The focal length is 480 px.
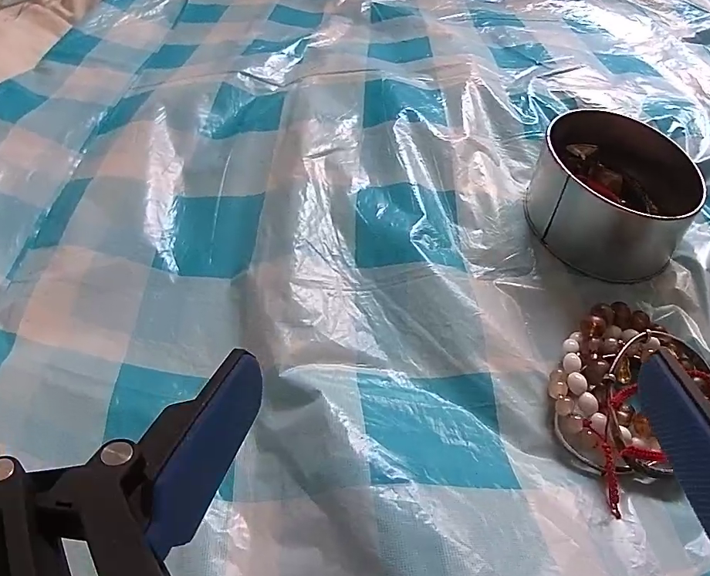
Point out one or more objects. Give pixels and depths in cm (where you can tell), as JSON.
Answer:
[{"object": "shallow metal lid", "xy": [575, 449], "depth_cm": 16.7}, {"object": "blue-and-white plastic sheet", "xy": [297, 183], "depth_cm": 25.3}, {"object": "round metal tin", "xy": [617, 203]}]

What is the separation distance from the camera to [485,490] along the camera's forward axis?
5.94 inches

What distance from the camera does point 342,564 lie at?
0.13 meters

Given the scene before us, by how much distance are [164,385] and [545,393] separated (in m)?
0.16

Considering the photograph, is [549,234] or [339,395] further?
[549,234]

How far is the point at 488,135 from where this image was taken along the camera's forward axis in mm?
287

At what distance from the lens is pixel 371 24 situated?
0.43 m

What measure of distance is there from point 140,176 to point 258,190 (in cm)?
7.5

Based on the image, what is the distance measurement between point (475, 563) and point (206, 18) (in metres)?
0.52

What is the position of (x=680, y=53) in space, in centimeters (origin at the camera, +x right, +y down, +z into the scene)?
(32.0, -23.1, 35.2)

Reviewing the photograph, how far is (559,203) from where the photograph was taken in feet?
0.73

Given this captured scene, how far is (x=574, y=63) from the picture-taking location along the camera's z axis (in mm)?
353

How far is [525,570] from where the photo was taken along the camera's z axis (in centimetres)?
12.3

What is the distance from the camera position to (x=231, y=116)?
0.30m

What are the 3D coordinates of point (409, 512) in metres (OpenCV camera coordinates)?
(0.014, 0.070, 0.137)

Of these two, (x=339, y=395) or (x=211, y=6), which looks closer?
(x=339, y=395)

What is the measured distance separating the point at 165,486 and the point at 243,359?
0.04 meters

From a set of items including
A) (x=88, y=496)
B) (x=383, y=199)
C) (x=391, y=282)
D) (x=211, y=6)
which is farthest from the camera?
(x=211, y=6)
